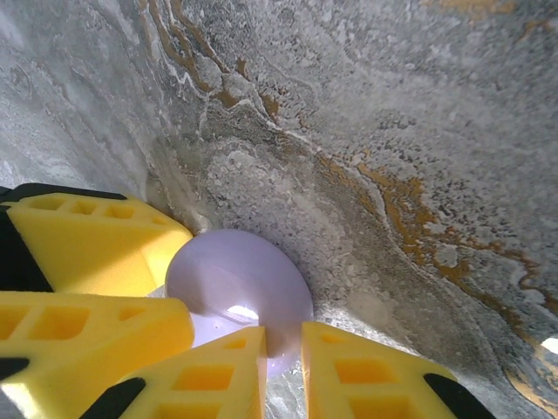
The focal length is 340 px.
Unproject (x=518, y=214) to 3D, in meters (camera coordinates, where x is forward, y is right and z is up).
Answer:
(0.064, 0.045, -0.001)

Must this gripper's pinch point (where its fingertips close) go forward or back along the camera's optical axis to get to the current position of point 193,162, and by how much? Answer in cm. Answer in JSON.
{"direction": "forward", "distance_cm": 2.1}

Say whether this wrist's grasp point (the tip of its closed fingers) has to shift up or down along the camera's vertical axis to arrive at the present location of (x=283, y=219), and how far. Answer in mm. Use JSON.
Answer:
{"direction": "up", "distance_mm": 33}

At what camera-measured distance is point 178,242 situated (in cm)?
12.6

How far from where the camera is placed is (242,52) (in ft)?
0.284

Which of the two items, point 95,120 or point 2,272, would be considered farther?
point 95,120

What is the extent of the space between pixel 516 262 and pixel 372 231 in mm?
30

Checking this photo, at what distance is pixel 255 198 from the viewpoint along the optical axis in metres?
0.103

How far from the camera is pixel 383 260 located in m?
0.085

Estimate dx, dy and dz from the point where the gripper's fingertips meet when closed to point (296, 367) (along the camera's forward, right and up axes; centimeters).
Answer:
(3.0, 0.5, -2.2)

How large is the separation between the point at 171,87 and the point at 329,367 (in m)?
0.092

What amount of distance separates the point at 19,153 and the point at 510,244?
25.8cm

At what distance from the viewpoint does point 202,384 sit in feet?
0.237

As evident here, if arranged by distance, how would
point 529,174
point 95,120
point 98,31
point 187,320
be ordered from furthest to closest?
1. point 95,120
2. point 98,31
3. point 187,320
4. point 529,174

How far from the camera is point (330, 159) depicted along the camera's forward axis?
83mm

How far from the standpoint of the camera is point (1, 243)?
101mm

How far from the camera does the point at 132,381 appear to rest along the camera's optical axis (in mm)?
63

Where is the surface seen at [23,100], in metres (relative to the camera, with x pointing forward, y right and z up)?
(0.179, -0.136, 0.058)

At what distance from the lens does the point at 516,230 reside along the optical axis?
0.065m

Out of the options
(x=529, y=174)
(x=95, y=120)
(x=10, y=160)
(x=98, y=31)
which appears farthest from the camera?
(x=10, y=160)

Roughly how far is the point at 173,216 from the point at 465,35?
111 mm

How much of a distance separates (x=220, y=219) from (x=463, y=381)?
84 mm

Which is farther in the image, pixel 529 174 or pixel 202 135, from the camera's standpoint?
pixel 202 135

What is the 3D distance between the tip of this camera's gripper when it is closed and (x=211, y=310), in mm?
23

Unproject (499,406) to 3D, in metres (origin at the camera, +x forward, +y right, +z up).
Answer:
(0.081, 0.053, -0.047)

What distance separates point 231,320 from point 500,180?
0.075 m
